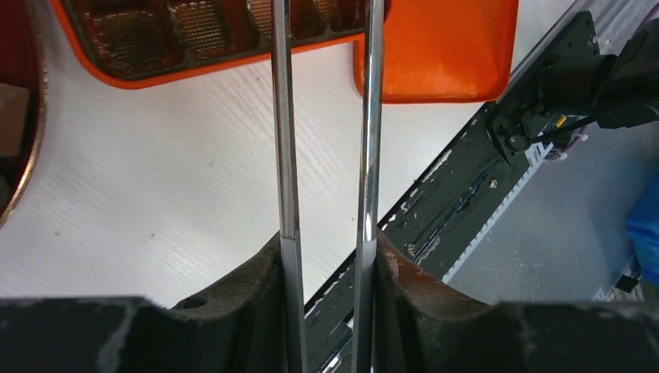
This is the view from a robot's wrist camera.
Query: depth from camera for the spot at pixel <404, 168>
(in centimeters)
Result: The camera sees the spot at pixel <404, 168> at a depth of 33.9 cm.
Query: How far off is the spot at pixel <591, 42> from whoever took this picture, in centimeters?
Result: From the lens, the spot at pixel <591, 42> is about 42.6 cm away.
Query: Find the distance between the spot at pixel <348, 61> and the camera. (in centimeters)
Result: The spot at pixel <348, 61> sits 28.7 cm from the camera.
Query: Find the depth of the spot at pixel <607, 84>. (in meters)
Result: The distance from the camera to the spot at pixel <607, 84> is 0.317 m.
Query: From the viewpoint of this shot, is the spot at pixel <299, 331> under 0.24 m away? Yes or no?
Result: Yes.
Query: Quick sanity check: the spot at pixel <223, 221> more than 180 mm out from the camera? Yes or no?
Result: Yes.
